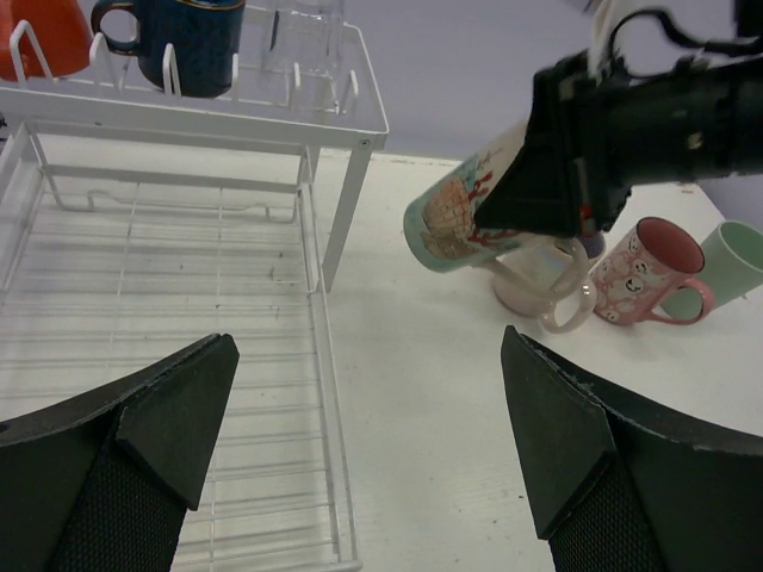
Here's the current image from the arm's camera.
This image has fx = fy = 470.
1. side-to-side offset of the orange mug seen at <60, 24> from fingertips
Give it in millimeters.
left by 188 millimeters
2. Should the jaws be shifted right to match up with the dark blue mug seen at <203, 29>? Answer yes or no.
no
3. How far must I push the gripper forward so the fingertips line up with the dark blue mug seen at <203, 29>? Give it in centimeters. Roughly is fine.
around 23 centimeters
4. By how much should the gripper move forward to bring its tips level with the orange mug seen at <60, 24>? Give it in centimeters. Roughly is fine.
around 22 centimeters
